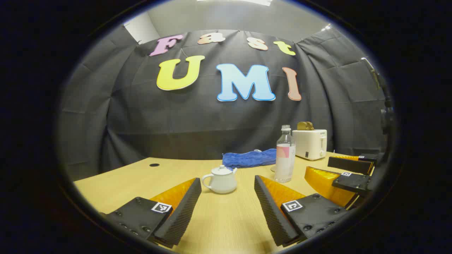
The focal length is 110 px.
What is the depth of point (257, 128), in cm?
68.0
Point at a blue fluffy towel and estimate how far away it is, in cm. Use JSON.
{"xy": [251, 159], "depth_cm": 55.2}
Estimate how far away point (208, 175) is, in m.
0.28
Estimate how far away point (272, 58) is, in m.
0.69
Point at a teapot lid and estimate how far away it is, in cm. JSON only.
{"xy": [221, 170], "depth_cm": 29.7}
